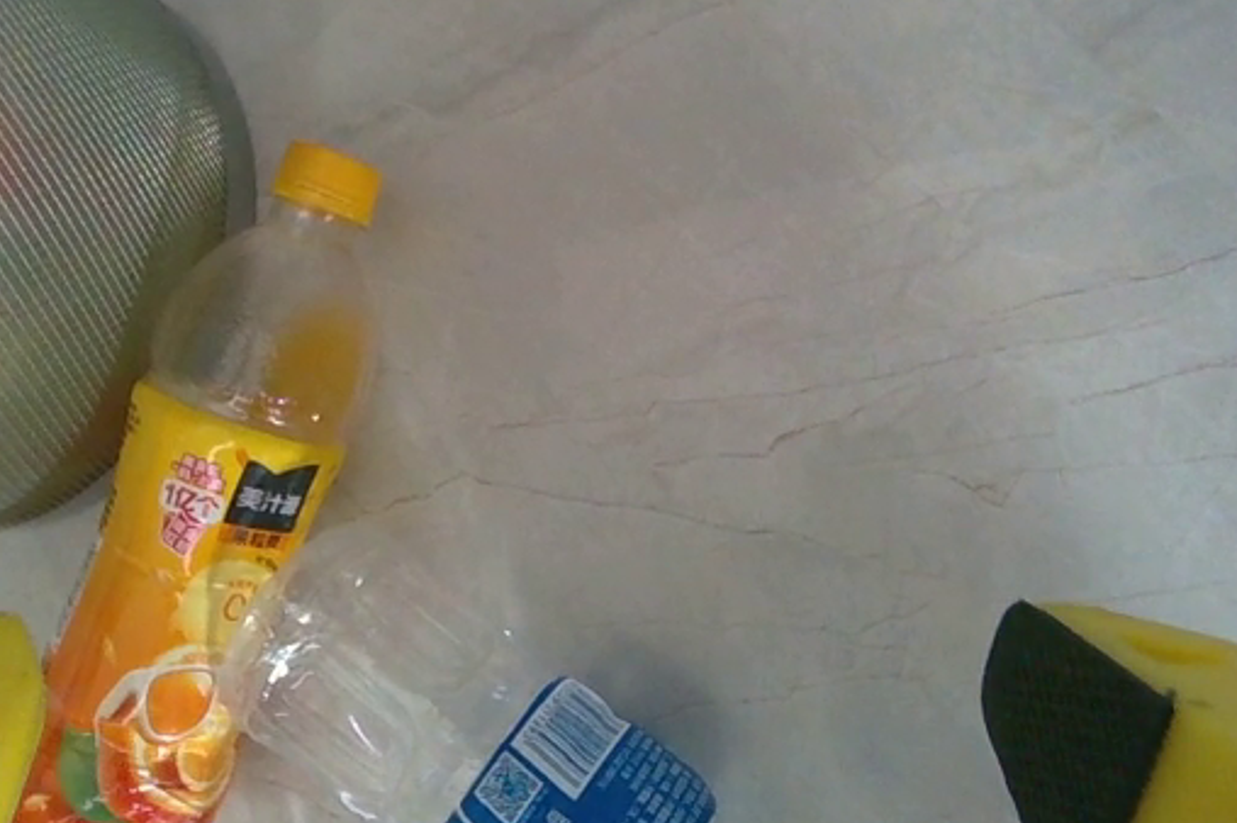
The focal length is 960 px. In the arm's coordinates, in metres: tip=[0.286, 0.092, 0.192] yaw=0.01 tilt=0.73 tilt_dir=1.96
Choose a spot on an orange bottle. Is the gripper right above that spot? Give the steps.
Orange bottle: at (247, 402)
Where the gripper would land: (723, 555)
Error right in the image: about -0.116 m
Error up in the image: about 0.042 m
Image right, in the arm's axes = (cos(yaw), sin(yaw)) = (cos(0.01), sin(0.01)) = (1.000, 0.010)
Image up, in the arm's axes = (-sin(yaw), cos(yaw)) = (-0.010, 1.000)
Move = error right * image right + error up * image up = -0.116 * (1.000, 0.010) + 0.042 * (-0.010, 1.000) = (-0.116, 0.041) m
Target = tip + move = (0.286, 0.092) + (-0.116, 0.041) = (0.170, 0.133) m
Distance to move = sqrt((-0.116)^2 + 0.041^2) = 0.123 m
Lined up (within 0.02 m)? 0.123 >= 0.02, so no
